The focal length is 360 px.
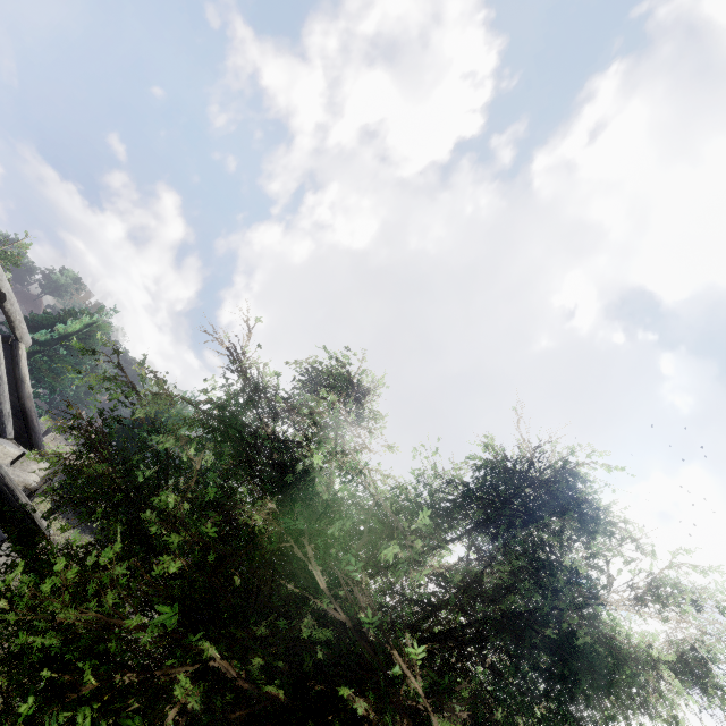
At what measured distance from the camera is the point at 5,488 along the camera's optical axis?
218 inches

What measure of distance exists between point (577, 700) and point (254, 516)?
118 inches

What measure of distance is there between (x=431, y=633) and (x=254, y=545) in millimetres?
2406

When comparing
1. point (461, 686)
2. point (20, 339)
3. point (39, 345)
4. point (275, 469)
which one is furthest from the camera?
point (39, 345)

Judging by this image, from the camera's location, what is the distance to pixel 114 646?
3.91 feet

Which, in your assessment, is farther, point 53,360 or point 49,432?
point 49,432

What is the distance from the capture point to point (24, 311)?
78.8 meters

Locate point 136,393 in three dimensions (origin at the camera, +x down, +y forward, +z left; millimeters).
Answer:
(259, 3131, 1952)

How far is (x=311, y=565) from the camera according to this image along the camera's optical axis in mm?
1259

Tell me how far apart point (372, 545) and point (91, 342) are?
105ft

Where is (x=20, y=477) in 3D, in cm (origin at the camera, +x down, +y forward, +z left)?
(323, 1029, 969)

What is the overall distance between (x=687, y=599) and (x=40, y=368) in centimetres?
3437

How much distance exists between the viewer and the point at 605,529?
360 centimetres

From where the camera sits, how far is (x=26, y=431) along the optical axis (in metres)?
12.9

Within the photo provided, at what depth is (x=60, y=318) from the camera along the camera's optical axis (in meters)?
27.7

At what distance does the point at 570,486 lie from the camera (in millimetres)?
3752

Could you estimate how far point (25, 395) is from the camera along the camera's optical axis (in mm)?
13195

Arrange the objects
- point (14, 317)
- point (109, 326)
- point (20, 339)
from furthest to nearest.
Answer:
point (109, 326) → point (20, 339) → point (14, 317)

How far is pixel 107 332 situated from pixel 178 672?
112 feet

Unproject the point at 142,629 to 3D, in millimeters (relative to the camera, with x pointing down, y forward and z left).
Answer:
(937, 1279, 778)

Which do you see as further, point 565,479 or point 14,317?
point 14,317

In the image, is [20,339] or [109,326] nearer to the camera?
[20,339]

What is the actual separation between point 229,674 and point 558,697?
304cm
